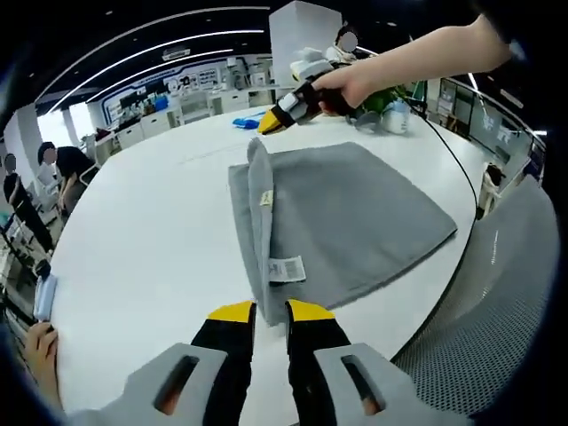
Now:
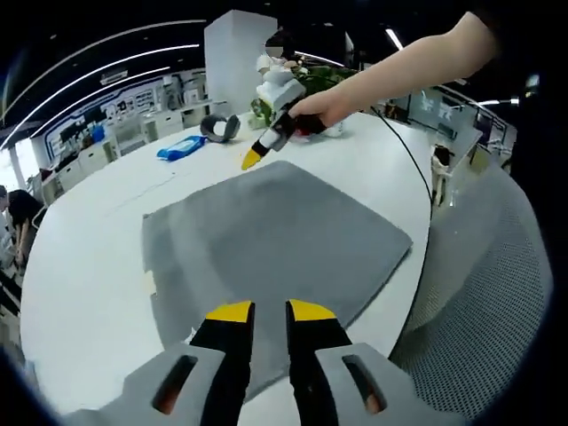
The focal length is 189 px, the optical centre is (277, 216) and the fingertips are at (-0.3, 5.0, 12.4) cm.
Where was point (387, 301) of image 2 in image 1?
[423, 276]
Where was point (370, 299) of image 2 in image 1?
[404, 269]
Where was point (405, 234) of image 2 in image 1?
[451, 219]
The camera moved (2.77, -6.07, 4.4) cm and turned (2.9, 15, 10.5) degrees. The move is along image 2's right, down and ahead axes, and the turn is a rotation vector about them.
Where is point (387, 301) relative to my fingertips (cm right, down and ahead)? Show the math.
Match in image 1: (423, 276)
Lens distortion: too large to triangulate
Depth: about 18.8 cm
Right of the camera: about 13.7 cm
Down from the camera: about 10.6 cm
Offset = (right, down, depth) - fingertips = (13.7, 10.6, 18.8) - (-0.3, 5.0, 12.4) = (14.0, 5.6, 6.4) cm
Between the fingers? no
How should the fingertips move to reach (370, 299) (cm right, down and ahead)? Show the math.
Match in image 1: (404, 269)
Lens distortion: too large to triangulate
Depth: about 19.3 cm
Right of the camera: about 11.3 cm
Down from the camera: about 10.2 cm
Offset = (right, down, depth) - fingertips = (11.3, 10.2, 19.3) - (-0.3, 5.0, 12.4) = (11.6, 5.2, 6.9) cm
Between the fingers? no
